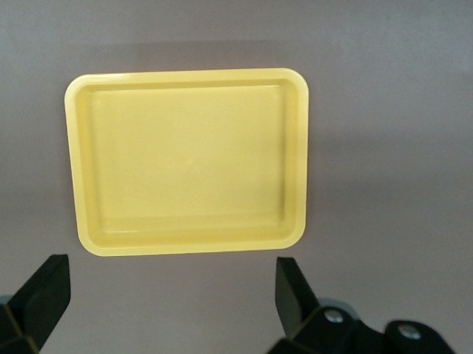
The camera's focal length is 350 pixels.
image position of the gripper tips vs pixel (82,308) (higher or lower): higher
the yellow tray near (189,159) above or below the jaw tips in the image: above
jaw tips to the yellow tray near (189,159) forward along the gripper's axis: 36 centimetres
